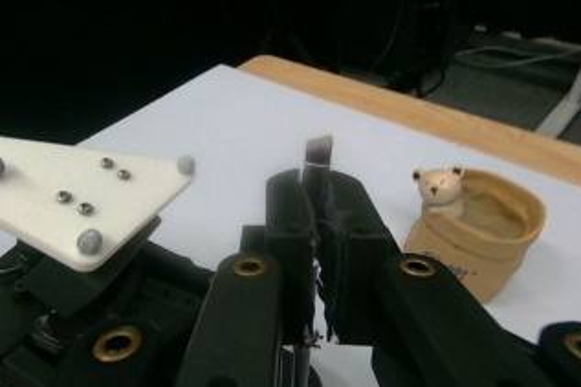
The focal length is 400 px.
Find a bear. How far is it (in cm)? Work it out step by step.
Position in the image: (440, 182)
Endpoints: (438, 169), (438, 213)
Size in the image = 213 - 169 = 44 px
Real size ≈ 3.1 cm
Distance = focal length × real size / size in the image = 400 × 3.1 / 44 = 28.2 cm
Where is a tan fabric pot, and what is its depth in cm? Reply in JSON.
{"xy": [481, 241], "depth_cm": 26.2}
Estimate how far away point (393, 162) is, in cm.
43.8
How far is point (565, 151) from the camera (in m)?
0.451
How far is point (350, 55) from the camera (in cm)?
175.3
